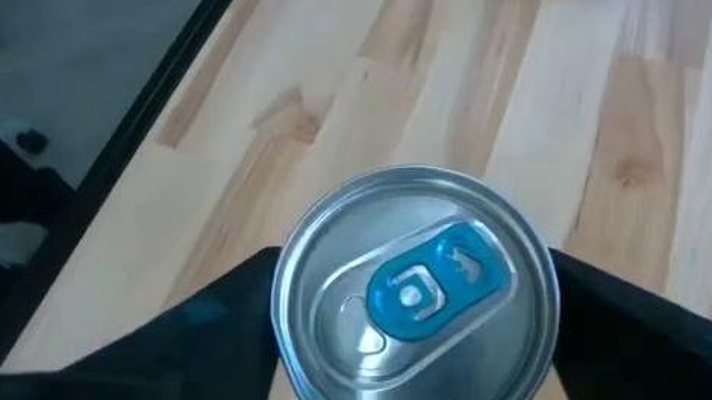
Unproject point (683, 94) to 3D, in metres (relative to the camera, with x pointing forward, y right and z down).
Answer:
(0.240, 0.166, -0.053)

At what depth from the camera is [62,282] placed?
0.26m

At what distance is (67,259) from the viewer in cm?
26.2

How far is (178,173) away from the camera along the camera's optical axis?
0.894 ft

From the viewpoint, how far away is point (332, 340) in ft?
0.29

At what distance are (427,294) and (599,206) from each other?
17.1cm

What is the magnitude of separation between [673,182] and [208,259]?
8.91 inches

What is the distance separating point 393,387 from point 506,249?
0.03m

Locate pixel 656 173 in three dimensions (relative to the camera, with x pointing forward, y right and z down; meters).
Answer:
(0.227, 0.143, -0.013)

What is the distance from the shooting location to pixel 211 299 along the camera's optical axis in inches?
3.16

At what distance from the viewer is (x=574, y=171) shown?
0.768 feet

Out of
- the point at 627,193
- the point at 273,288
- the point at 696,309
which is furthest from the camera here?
the point at 627,193

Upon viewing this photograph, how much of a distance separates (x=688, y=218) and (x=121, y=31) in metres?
0.35

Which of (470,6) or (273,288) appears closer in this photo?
(273,288)

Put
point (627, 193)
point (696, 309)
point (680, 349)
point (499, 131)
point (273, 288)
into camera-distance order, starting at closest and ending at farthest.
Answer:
point (680, 349)
point (273, 288)
point (696, 309)
point (627, 193)
point (499, 131)

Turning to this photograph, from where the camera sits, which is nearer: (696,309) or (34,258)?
(696,309)

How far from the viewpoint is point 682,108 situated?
0.24 m

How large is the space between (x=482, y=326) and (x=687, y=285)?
168 mm

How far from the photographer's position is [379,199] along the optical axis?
9.6 cm

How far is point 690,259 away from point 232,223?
0.21 m

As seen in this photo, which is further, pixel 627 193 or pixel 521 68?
pixel 521 68

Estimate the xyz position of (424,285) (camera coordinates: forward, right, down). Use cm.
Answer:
(8.9, 1.3, 1.5)

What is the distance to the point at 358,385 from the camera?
0.282ft
